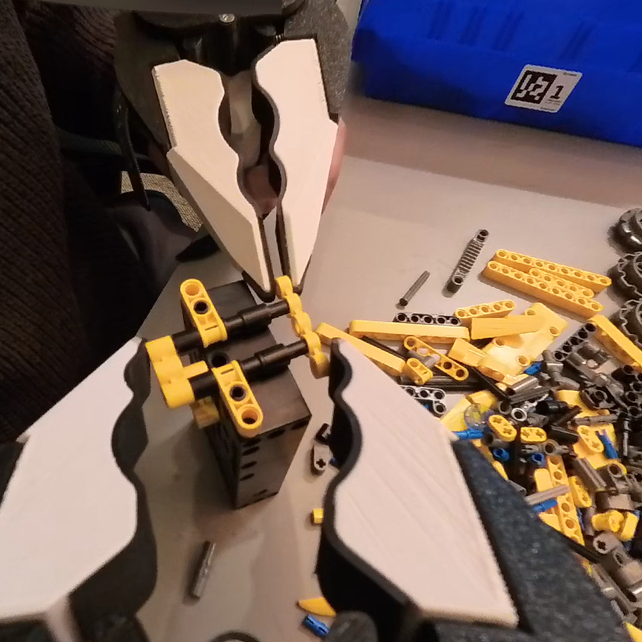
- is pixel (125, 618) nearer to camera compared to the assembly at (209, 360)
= yes
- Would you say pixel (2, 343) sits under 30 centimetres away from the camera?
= yes
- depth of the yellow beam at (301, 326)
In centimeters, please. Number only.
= 14.9
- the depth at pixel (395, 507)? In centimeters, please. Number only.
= 7.7
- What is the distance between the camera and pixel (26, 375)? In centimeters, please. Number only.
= 20.0
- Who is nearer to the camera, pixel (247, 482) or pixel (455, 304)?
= pixel (247, 482)
